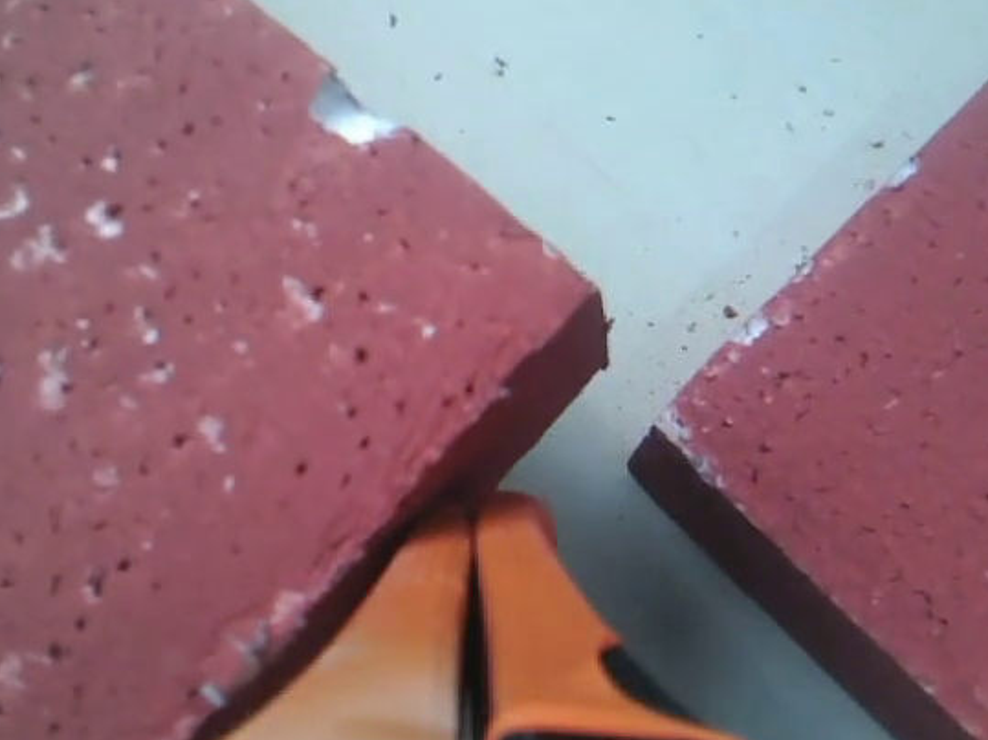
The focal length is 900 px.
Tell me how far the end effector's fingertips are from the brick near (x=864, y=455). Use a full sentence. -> From the end effector fingertips to the brick near (x=864, y=455) it is 8.5cm.
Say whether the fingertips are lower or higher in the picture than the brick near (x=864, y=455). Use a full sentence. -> The fingertips are lower in the picture.
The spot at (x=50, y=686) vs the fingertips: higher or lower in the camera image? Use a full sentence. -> In the camera image, the spot at (x=50, y=686) appears lower than the fingertips.
